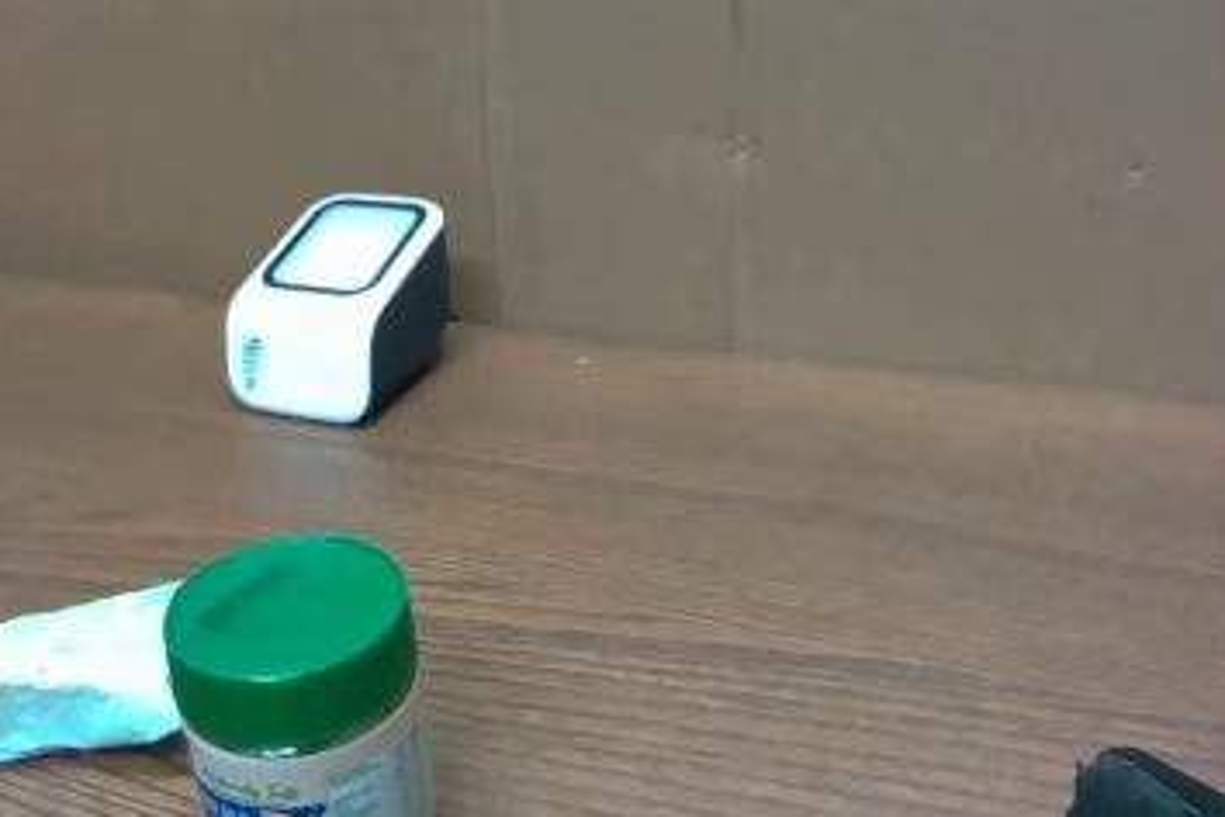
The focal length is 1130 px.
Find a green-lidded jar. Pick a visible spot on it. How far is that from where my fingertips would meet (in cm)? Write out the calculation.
Where the fingertips would meet: pixel (534, 805), depth ≈ 9.5 cm
Green-lidded jar: pixel (288, 628), depth ≈ 29.2 cm
Forward = object depth - fingertip depth = 29.2 - 9.5 = 19.7 cm
Right of the fingertips ≈ -6.4 cm
Down from the fingertips ≈ 2.6 cm
Straight-line distance = √(forward² + right² + down²) = √(19.7² + (-6.4)² + 2.6²) = 20.9 cm
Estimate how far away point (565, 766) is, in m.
0.356
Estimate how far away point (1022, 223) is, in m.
0.563
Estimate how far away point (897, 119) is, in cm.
56.6
